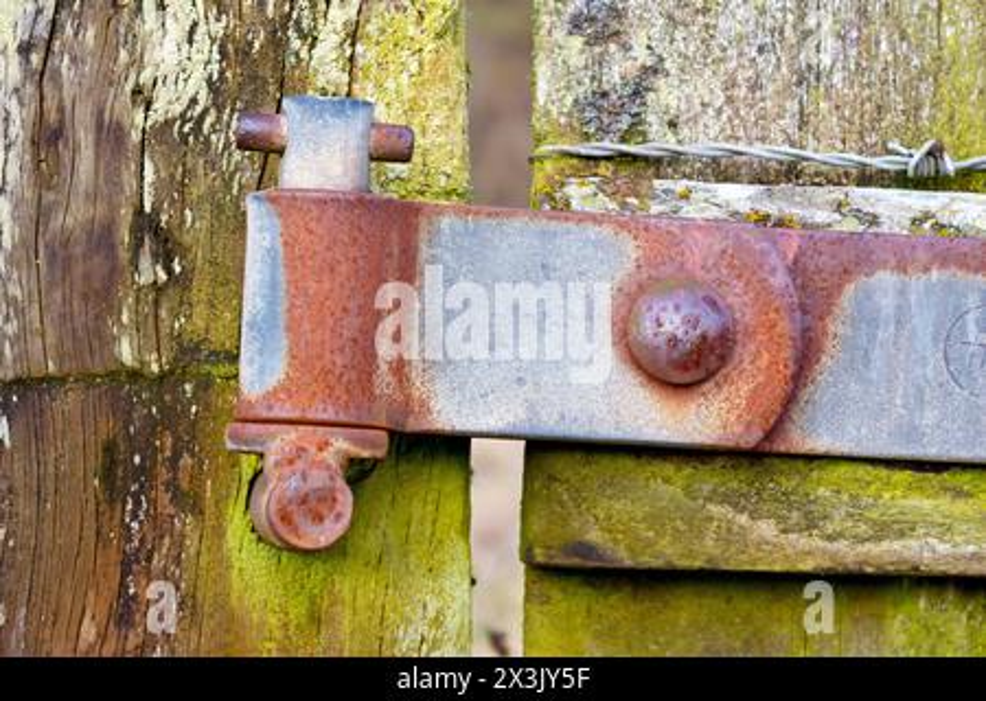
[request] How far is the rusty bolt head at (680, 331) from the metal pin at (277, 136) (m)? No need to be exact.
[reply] 0.10 metres
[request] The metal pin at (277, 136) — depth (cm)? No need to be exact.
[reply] 55 centimetres
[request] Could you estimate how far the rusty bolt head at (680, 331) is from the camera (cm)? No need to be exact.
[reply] 56 centimetres
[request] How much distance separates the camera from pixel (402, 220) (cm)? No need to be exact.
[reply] 55 centimetres
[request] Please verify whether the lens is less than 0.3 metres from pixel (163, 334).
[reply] No
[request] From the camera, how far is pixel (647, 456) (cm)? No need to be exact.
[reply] 58 centimetres
